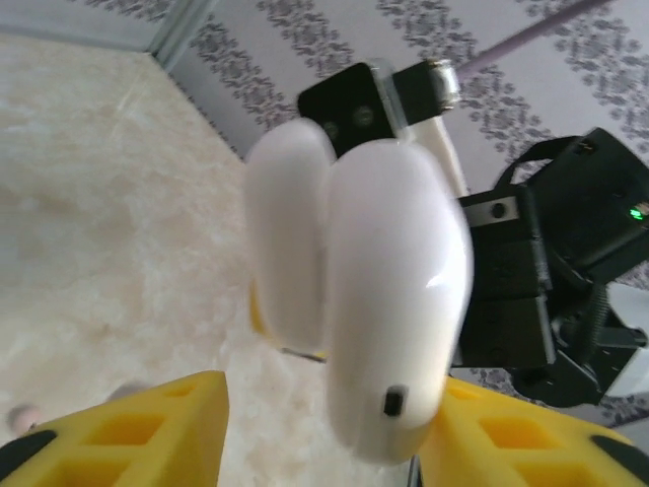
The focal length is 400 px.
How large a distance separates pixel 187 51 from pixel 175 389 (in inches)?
29.80

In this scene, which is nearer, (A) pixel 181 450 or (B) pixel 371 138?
(A) pixel 181 450

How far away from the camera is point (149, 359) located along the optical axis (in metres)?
0.34

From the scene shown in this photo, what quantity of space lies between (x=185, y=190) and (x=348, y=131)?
0.39m

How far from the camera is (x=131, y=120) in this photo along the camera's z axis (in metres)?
0.52

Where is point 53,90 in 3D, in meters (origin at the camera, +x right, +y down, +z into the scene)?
(-0.301, -0.177, 0.448)

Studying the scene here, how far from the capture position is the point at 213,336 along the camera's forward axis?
40.5cm

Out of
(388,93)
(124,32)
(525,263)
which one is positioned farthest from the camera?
(124,32)

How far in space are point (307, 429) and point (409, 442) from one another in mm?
379

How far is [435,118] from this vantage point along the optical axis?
0.558 feet

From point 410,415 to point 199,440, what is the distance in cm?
3.9

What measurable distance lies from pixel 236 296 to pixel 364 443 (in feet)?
1.32

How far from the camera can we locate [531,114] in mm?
565

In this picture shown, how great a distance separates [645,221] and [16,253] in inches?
16.25

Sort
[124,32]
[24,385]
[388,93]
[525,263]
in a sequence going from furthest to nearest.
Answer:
[124,32] > [24,385] > [388,93] > [525,263]

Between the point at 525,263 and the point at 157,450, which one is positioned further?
the point at 525,263

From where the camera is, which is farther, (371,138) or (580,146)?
(580,146)

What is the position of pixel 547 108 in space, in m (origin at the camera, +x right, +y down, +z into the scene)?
(0.324, -0.196, 0.557)

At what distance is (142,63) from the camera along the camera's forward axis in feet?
2.04

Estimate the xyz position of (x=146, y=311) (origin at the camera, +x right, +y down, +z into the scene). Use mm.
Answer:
(-158, 60, 367)

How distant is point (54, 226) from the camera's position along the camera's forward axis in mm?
350

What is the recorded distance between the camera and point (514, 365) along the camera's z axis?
0.14 metres

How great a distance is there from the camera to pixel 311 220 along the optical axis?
74 mm
